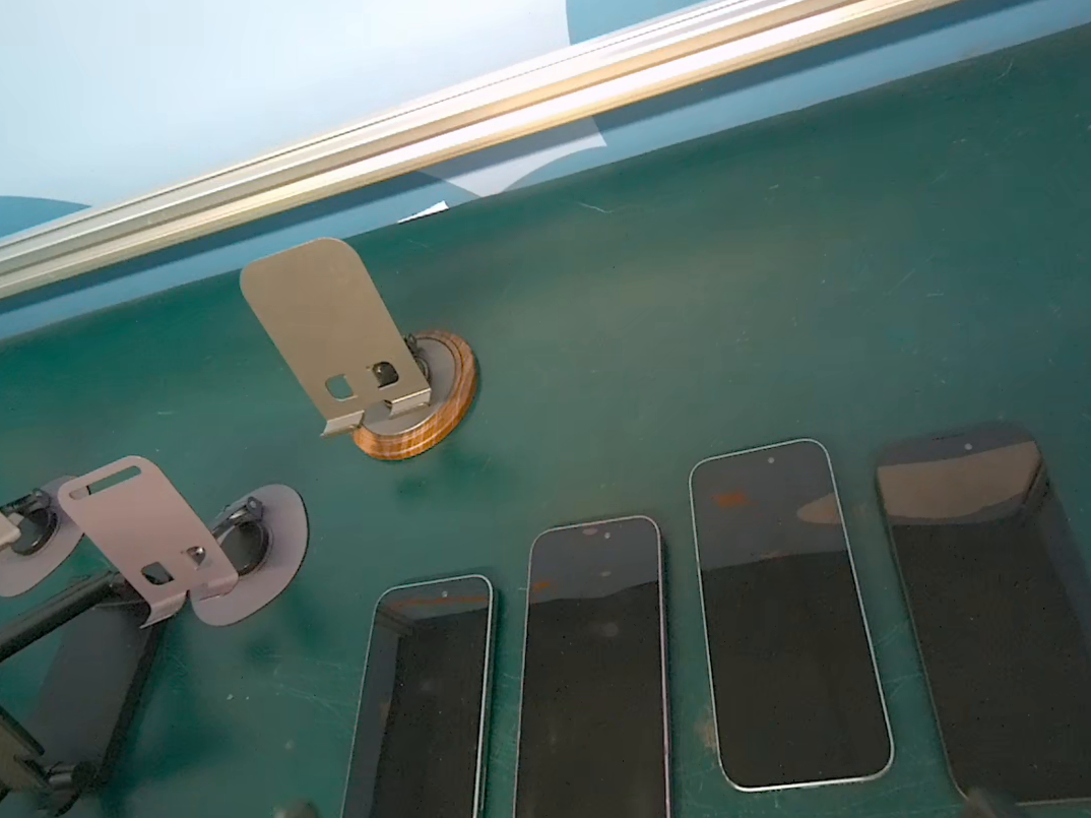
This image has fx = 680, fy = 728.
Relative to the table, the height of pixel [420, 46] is 11 cm.
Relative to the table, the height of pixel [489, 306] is 0 cm.
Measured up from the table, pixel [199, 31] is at 15 cm.
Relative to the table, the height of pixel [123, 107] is 13 cm.
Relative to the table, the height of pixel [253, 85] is 12 cm.
